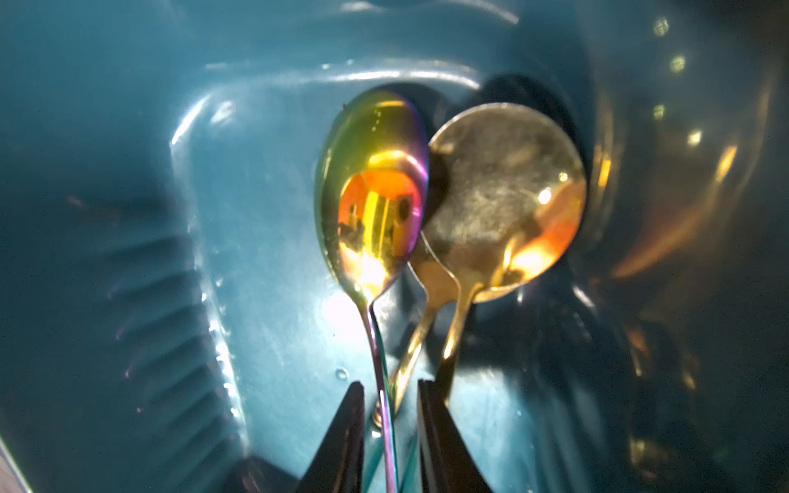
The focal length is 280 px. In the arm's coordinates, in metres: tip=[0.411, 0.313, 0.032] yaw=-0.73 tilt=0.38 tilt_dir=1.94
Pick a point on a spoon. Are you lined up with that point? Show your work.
Spoon: pixel (365, 226)
Where the gripper would land: (395, 390)
Gap right in the image: about -0.005 m
Gap up in the image: about 0.058 m
Image right, in the arm's axes = (cos(yaw), sin(yaw)) = (cos(-0.73), sin(-0.73)) = (0.745, -0.667)
Image up, in the arm's axes = (-sin(yaw), cos(yaw)) = (0.667, 0.745)
Move = gap right * image right + gap up * image up = -0.005 * (0.745, -0.667) + 0.058 * (0.667, 0.745) = (0.035, 0.047) m
Goal = tip + move = (0.411, 0.313) + (0.035, 0.047) = (0.446, 0.360) m
Length of the move = sqrt(0.035^2 + 0.047^2) = 0.059 m
Lined up (within 0.02 m)? 0.059 >= 0.02, so no
